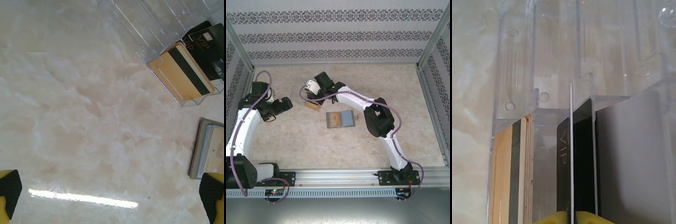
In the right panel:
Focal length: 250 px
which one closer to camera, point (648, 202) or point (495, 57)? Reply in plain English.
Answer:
Of point (648, 202) and point (495, 57), the shallower in depth is point (648, 202).
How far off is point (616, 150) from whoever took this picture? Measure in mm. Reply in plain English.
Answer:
The camera is separated from point (616, 150) by 112 mm.
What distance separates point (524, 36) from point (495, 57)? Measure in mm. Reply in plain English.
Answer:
The real-world distance between point (524, 36) and point (495, 57) is approximately 30 mm.
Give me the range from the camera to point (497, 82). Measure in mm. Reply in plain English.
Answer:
The distance between the lens and point (497, 82) is 192 mm.
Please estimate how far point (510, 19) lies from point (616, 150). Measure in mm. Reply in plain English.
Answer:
The straight-line distance between point (510, 19) and point (616, 150) is 151 mm.
